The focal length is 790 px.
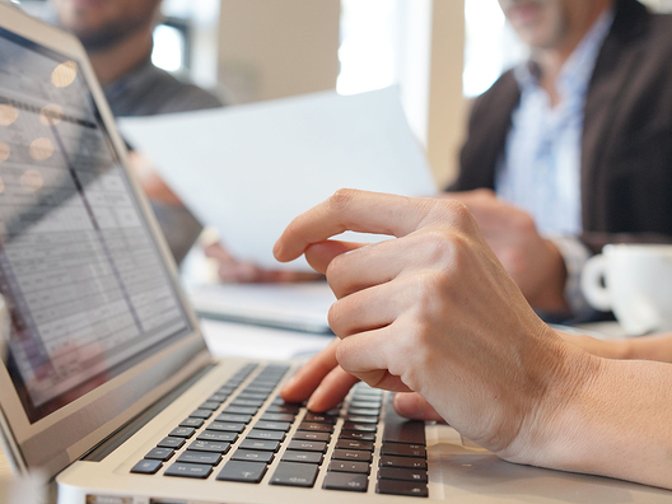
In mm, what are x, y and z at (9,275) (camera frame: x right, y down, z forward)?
(-149, 11, 362)

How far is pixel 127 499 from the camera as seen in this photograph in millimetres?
322

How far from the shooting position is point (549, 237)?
98 cm

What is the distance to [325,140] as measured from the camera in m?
0.80

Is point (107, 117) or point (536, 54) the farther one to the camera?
point (536, 54)

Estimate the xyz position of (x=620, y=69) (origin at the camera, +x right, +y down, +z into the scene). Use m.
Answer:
(0.51, -0.33, 1.40)

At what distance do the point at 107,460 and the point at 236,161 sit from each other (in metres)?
0.55

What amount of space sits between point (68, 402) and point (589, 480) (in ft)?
0.81

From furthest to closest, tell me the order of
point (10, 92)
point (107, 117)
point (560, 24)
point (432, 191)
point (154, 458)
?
point (560, 24), point (432, 191), point (107, 117), point (10, 92), point (154, 458)

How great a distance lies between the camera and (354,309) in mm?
389

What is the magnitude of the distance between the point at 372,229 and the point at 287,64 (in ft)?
12.2

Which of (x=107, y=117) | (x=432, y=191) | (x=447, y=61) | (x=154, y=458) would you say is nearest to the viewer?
(x=154, y=458)

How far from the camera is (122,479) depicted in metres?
0.33

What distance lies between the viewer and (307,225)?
393mm

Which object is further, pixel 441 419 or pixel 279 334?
pixel 279 334

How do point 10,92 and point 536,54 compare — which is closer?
point 10,92

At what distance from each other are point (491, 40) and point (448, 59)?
27.6 inches

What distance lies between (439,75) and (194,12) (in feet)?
5.73

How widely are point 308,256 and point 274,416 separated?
0.10 metres

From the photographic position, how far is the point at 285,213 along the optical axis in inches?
36.4

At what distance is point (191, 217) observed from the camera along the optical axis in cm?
124

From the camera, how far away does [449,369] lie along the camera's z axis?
1.23ft

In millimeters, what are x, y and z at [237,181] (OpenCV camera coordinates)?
(-115, -83, 913)
